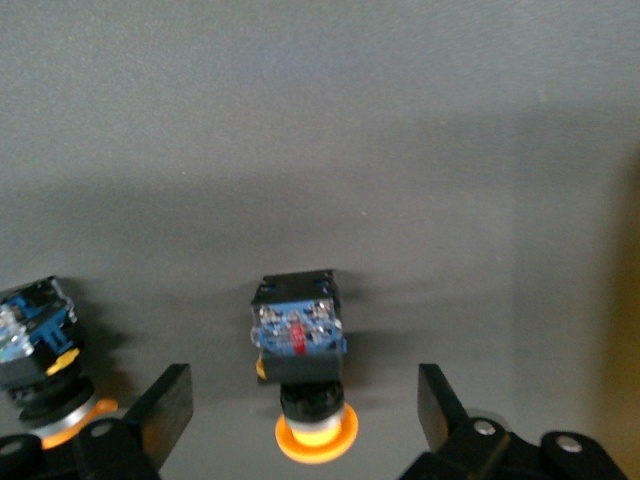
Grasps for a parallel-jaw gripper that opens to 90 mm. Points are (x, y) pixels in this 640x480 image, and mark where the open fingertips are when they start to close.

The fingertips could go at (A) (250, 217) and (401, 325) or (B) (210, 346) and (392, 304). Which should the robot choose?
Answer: B

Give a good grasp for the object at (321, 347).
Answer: [[238, 325], [366, 312]]

